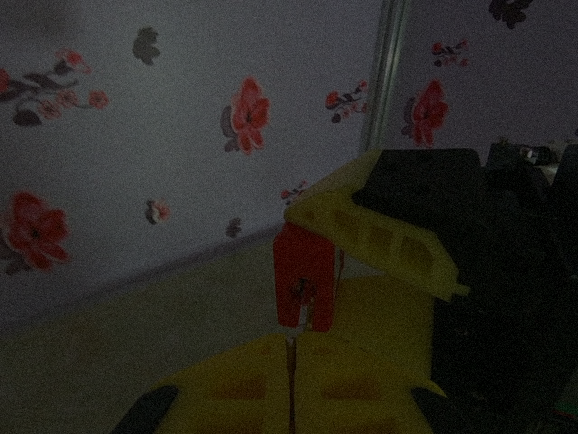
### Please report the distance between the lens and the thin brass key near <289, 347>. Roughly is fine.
The range from the camera to the thin brass key near <289, 347> is 3 inches.

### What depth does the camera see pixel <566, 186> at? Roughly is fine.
In camera coordinates, pixel <566, 186> has a depth of 4 inches.

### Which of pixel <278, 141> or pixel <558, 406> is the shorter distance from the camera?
In this photo, of pixel <278, 141> and pixel <558, 406>, the one closer to the camera is pixel <558, 406>.

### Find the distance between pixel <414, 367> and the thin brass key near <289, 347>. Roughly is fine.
Pixel <414, 367> and the thin brass key near <289, 347> sit about 2 inches from each other.

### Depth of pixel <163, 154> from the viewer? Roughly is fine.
The distance from the camera to pixel <163, 154> is 20 inches.

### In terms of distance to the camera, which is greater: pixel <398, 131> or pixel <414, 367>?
In this photo, of pixel <398, 131> and pixel <414, 367>, the more distant one is pixel <398, 131>.

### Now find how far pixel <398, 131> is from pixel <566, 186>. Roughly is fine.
In the real scene, pixel <566, 186> and pixel <398, 131> are separated by 25 inches, point to point.

